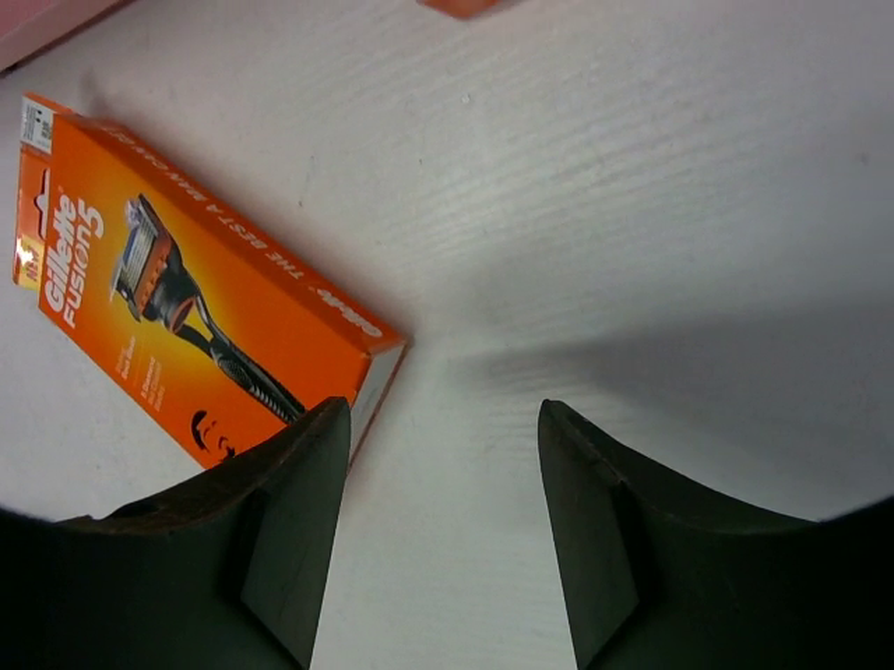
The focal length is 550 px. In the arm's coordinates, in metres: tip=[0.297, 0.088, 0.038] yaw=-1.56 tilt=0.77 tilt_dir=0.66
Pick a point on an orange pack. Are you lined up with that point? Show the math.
Orange pack: at (221, 331)
Where the gripper would land, going straight down: (489, 365)
Gap right in the image: about -0.096 m
Gap up in the image: about 0.004 m
Image right, in the arm's axes = (cos(yaw), sin(yaw)) = (cos(-1.56), sin(-1.56)) = (0.011, -1.000)
Image up, in the arm's axes = (-sin(yaw), cos(yaw)) = (1.000, 0.011)
Move = gap right * image right + gap up * image up = -0.096 * (0.011, -1.000) + 0.004 * (1.000, 0.011) = (0.003, 0.096) m
Target = tip + move = (0.297, 0.088) + (0.003, 0.096) = (0.300, 0.184) m
Length of the move = sqrt(0.003^2 + 0.096^2) = 0.096 m
Lined up (within 0.02 m)? 0.096 >= 0.02, so no
